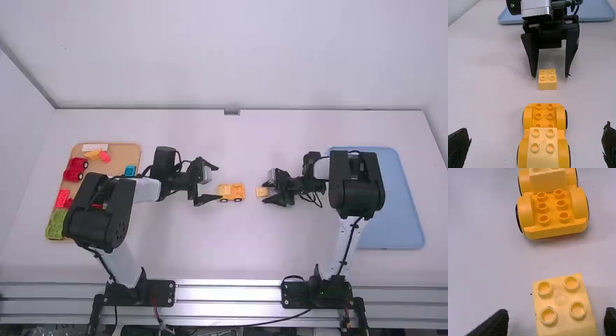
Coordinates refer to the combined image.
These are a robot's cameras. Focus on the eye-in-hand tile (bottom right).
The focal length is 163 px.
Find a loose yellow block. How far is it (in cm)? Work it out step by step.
Location: (564, 314)
Endpoints: (536, 324), (593, 313)
Size in pixels = √((593 − 536)² + (324 − 313)²) = 58 px
True size ≈ 3.2 cm
Depth = focal length × true size ÷ size in pixels = 163 × 3.2 ÷ 58 = 9.0 cm
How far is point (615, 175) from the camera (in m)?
0.195
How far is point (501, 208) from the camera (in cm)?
18.1
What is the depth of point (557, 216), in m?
0.133
